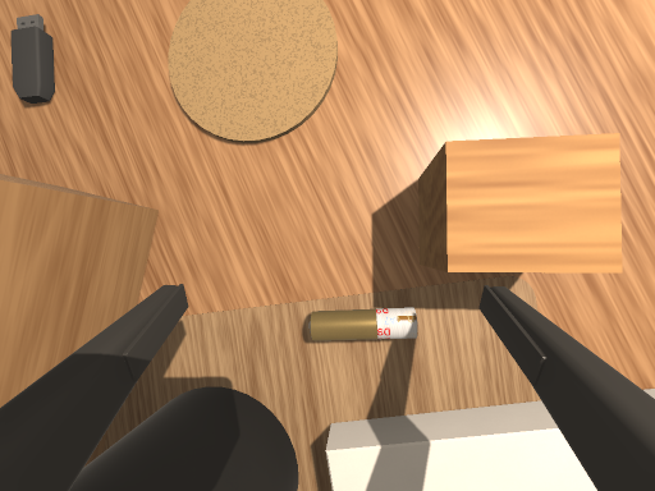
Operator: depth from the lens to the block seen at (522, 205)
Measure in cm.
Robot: Looks like 10.1 centimetres.
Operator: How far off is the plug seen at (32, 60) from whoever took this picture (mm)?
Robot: The plug seen at (32, 60) sits about 175 millimetres away.
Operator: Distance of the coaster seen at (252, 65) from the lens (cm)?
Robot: That's 16.6 centimetres.
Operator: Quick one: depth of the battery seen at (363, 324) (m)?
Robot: It's 0.147 metres away.
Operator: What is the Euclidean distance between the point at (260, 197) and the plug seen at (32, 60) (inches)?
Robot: ~5.9 inches
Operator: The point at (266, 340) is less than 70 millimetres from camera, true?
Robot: no
